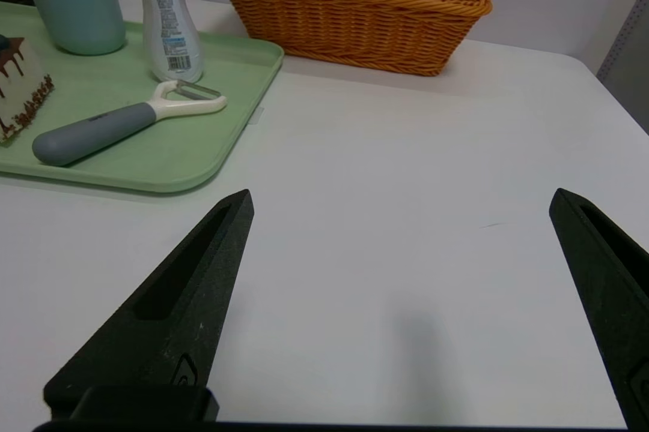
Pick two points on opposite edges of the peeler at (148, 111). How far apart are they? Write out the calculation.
True size: about 14.4 cm
Edge pixels: (33, 152), (211, 89)
Size in pixels = sqrt((211 - 33)^2 + (152 - 89)^2) = 189 px
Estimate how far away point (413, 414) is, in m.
0.17
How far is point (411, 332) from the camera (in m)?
0.20
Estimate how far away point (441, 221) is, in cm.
27.0
